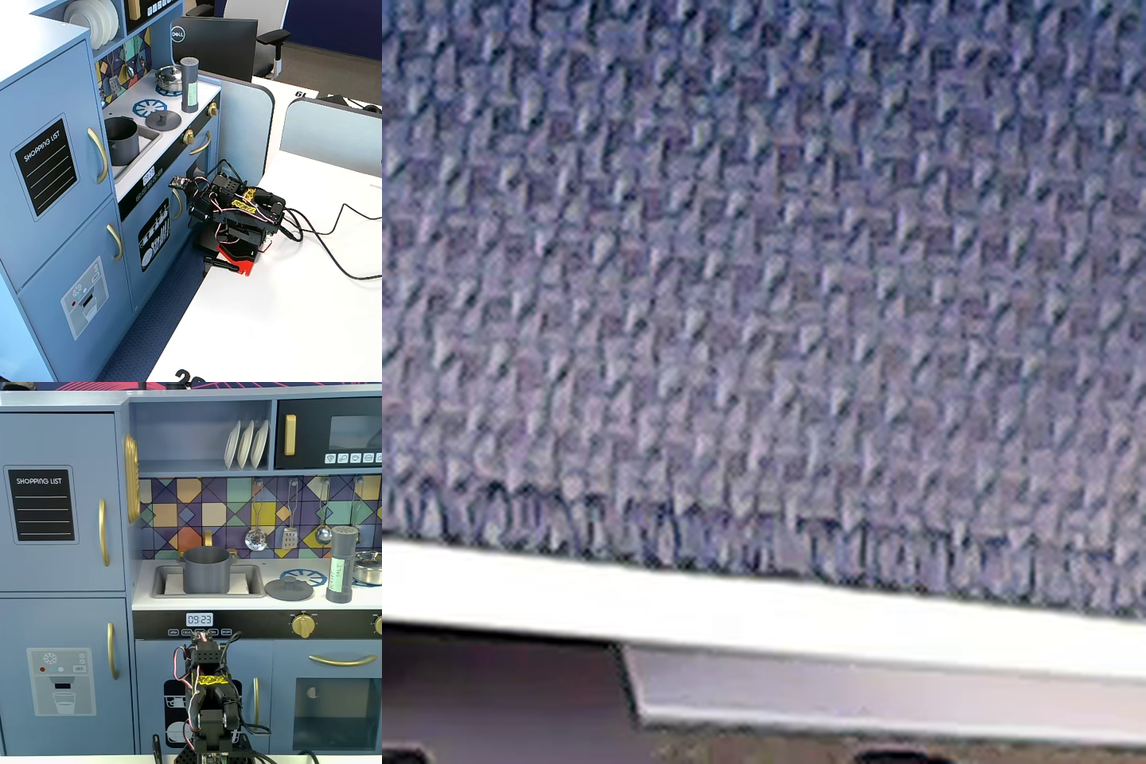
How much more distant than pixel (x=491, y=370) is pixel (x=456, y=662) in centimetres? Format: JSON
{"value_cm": 12.1}
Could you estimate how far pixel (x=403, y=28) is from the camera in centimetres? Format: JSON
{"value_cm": 24.8}
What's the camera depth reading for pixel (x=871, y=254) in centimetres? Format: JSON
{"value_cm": 25.6}
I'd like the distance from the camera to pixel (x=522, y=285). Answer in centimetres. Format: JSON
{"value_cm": 25.3}
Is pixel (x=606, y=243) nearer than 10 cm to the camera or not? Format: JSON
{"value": false}
